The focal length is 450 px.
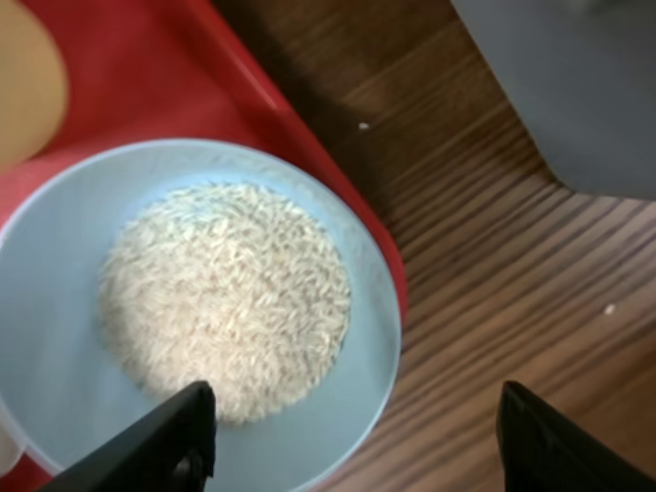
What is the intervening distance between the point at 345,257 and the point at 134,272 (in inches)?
2.93

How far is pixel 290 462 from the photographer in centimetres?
15.3

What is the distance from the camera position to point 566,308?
18.8 cm

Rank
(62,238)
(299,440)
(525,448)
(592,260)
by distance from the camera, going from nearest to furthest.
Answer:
(525,448)
(62,238)
(299,440)
(592,260)

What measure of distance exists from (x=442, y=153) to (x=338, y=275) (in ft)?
0.203

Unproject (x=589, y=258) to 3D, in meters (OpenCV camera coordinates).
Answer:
(0.113, 0.006, 0.182)

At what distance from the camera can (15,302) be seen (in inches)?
5.28

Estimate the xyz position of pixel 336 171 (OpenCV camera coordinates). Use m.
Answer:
(0.003, -0.026, 0.153)

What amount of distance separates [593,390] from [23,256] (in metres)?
0.230

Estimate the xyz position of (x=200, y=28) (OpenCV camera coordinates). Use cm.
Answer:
(-4.1, -7.0, 14.6)

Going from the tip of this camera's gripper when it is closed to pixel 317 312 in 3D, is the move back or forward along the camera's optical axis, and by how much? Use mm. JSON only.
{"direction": "forward", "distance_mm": 72}

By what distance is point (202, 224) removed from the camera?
0.523ft

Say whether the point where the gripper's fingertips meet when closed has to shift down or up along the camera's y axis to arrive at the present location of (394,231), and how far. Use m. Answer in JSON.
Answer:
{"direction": "up", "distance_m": 0.040}

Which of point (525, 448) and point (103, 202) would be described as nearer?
point (525, 448)

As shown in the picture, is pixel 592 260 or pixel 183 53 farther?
pixel 592 260

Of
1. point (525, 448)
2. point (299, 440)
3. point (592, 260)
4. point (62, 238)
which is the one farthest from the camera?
point (592, 260)

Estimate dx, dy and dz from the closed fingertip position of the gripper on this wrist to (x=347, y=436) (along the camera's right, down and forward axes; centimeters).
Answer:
(0.1, 2.9, 5.2)

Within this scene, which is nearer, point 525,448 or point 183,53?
point 525,448

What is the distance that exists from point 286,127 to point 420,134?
0.052 m

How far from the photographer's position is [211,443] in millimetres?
95

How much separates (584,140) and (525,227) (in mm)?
50

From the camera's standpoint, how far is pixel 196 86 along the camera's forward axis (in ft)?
0.523

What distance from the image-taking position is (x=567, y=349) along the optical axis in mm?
193

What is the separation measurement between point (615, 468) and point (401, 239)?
0.126 metres

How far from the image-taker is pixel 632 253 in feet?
0.599

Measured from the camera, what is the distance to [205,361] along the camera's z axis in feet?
0.552

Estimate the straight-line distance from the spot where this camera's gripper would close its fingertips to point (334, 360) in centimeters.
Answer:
7.8
